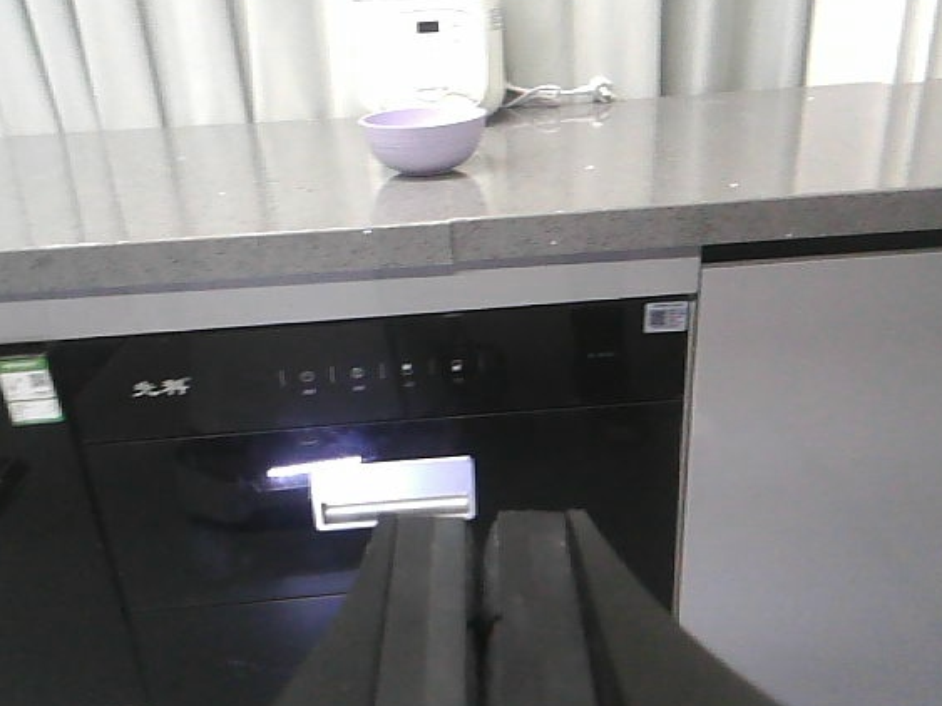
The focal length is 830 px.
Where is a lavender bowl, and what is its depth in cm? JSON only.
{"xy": [425, 141], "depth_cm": 84.2}
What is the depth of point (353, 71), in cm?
128.4
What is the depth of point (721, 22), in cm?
130.4
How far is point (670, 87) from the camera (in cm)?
133.8
